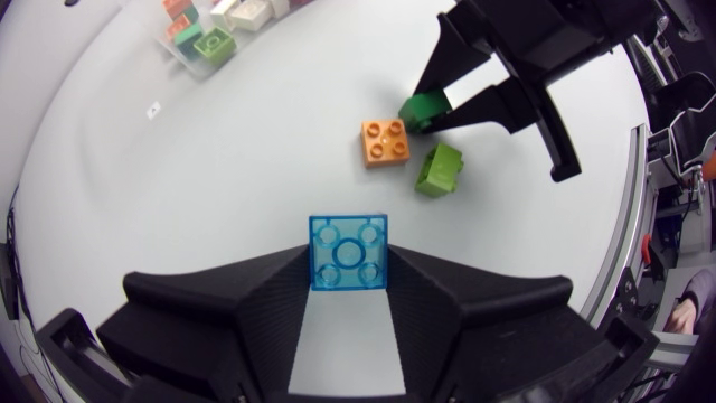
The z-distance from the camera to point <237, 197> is 7 in.
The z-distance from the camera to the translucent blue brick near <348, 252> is 4 in.
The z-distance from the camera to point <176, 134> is 8 in.
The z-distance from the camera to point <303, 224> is 7 in.
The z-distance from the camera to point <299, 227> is 7 in.
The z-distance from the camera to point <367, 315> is 7 in.
